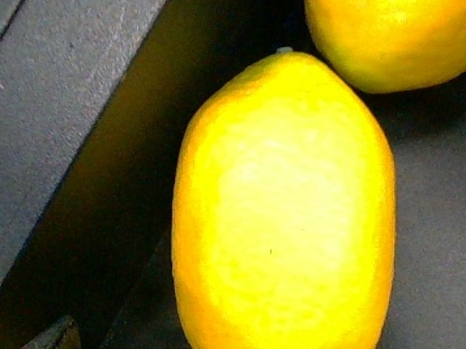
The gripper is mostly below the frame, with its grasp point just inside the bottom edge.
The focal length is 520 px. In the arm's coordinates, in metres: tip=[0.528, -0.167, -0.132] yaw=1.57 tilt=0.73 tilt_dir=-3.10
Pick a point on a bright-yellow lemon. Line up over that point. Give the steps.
Bright-yellow lemon: pixel (282, 232)
Where the gripper would land: (290, 340)
Gap right in the picture ≈ -0.002 m
Gap up in the picture ≈ 0.020 m
Picture right, in the arm's axes = (cos(yaw), sin(yaw)) = (cos(1.57), sin(1.57)) = (0.001, 1.000)
Picture up, in the arm's axes = (-sin(yaw), cos(yaw)) = (-1.000, 0.001)
Move = gap right * picture right + gap up * picture up = -0.002 * (0.001, 1.000) + 0.020 * (-1.000, 0.001) = (-0.020, -0.002) m
New position = tip + move = (0.528, -0.167) + (-0.020, -0.002) = (0.508, -0.169) m
Length of the move = sqrt((-0.020)^2 + (-0.002)^2) = 0.02010 m
Already lined up (within 0.02 m)? 0.02010 >= 0.02, so no
